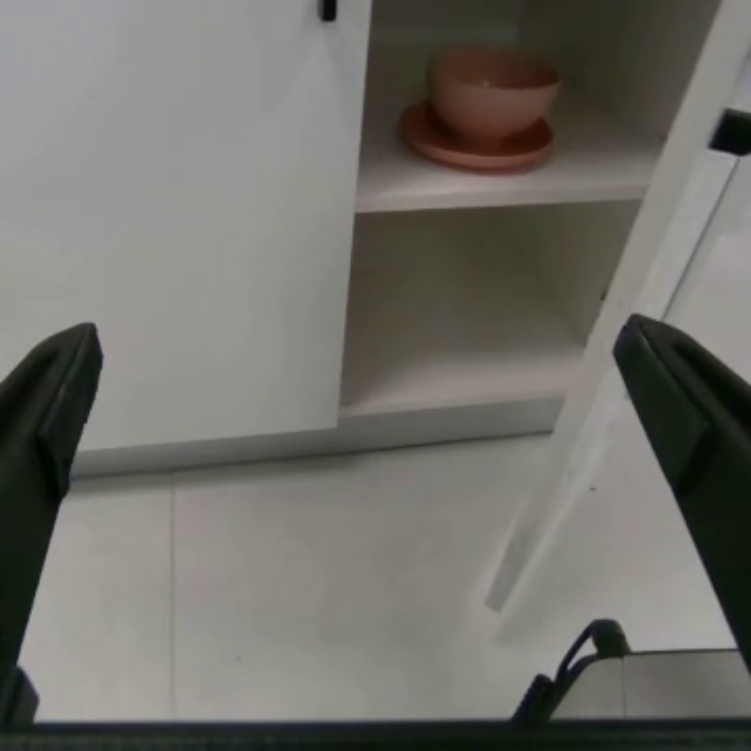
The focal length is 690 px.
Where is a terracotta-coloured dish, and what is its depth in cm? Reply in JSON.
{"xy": [514, 155], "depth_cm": 72.2}
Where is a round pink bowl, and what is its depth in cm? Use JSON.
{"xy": [514, 97], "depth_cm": 70.1}
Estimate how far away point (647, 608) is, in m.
0.81
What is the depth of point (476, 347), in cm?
94.7
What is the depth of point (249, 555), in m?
0.83
